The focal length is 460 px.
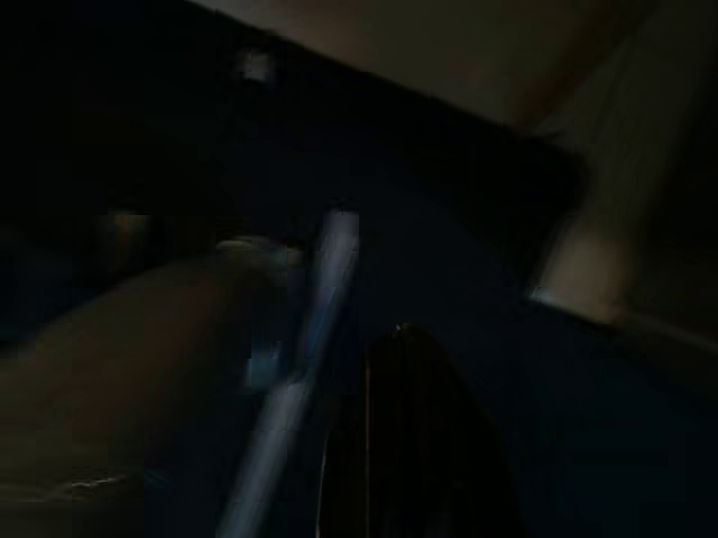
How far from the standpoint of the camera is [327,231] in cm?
61.5

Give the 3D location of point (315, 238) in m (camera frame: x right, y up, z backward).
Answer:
(-0.062, 0.034, -0.614)

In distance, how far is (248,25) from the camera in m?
0.595

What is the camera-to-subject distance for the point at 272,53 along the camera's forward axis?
1.960 feet

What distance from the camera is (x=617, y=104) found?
2.154ft

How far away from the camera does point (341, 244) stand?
619 millimetres

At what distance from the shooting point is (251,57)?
59.7 cm

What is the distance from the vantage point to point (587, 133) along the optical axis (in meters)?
0.648

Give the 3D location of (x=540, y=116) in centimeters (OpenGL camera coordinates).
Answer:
(22.9, 19.0, -58.0)

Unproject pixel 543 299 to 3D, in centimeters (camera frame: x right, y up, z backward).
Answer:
(26.2, -5.2, -65.3)

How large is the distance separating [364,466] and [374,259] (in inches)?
21.82

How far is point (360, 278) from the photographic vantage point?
0.618 m

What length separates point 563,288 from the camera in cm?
65.7
